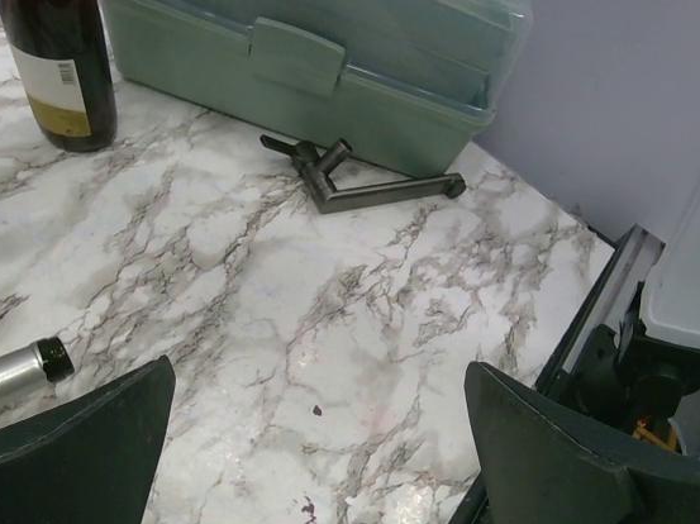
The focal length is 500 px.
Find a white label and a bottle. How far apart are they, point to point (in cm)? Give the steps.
White label: pixel (51, 81), depth ≈ 42.4 cm
Bottle: pixel (56, 38), depth ≈ 39.7 cm
Difference across the image ≈ 3.0 cm
Depth difference = 42.4 − 39.7 = 2.7 cm
Distance = √(difference across the image² + depth difference²) = √(3.0² + 2.7²) = 4.0 cm
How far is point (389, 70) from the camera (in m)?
0.497
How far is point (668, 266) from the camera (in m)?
0.351
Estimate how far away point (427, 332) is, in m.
0.497
